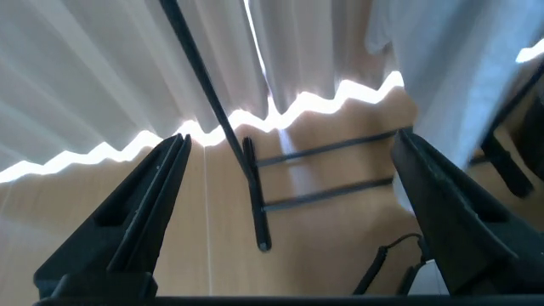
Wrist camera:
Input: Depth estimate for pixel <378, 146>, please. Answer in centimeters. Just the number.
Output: 88.4
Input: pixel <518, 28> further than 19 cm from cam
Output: Yes.
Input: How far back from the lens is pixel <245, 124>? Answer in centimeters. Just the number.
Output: 101.3
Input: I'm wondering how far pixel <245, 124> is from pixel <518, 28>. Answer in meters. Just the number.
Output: 0.796
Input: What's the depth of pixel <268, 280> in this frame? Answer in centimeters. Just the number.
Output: 74.6
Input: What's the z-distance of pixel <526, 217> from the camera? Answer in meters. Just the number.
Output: 0.737
